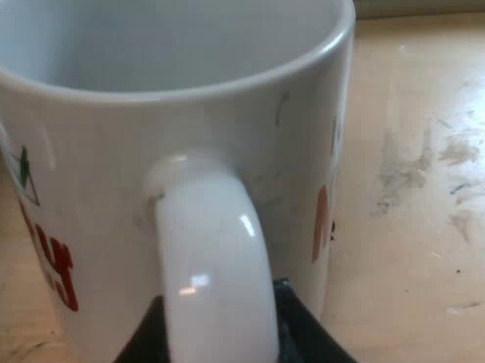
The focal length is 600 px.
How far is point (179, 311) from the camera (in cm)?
8.4
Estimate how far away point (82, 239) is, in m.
0.126
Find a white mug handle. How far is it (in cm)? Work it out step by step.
Pixel: (219, 307)
Edge pixels: (164, 298), (270, 283)
Apparent size = √((270 − 164)² + (298 − 283)²) = 107 px
Physical size ≈ 1.6 cm
Depth = focal length × physical size / apparent size = 600 × 1.6 / 107 = 9.0 cm
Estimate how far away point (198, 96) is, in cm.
10.4
